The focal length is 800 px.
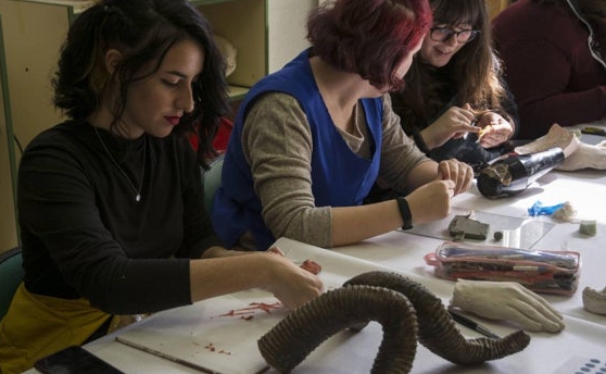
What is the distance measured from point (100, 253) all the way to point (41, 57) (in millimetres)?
1369

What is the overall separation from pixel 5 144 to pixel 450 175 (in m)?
1.33

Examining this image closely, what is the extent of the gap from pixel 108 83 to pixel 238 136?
361 millimetres

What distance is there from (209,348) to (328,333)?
19 cm

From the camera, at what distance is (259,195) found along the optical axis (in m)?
1.60

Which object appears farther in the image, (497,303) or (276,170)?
(276,170)

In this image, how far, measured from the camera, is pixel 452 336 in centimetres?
108

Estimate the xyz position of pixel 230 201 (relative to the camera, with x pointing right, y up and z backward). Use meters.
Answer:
(-0.16, -0.03, -1.72)

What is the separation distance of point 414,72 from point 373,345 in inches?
42.0

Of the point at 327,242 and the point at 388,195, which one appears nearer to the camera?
the point at 327,242

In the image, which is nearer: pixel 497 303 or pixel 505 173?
pixel 497 303

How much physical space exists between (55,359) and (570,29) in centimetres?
207

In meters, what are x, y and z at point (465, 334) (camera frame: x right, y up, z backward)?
(0.24, -0.22, -1.20)

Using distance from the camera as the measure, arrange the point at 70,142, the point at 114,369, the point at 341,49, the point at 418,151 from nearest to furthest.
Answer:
the point at 114,369, the point at 70,142, the point at 341,49, the point at 418,151

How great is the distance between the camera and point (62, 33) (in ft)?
7.67

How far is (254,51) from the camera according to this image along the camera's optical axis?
10.1 feet

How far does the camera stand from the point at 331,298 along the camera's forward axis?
3.42 ft

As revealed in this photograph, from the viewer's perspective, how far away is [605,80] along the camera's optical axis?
8.86 feet

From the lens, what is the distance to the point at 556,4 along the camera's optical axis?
2604mm

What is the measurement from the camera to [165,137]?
5.10 feet

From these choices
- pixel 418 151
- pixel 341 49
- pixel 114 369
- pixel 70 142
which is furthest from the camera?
pixel 418 151

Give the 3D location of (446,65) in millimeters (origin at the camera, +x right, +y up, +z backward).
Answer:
(391, 329, -2174)

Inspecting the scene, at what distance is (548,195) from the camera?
1.85 metres
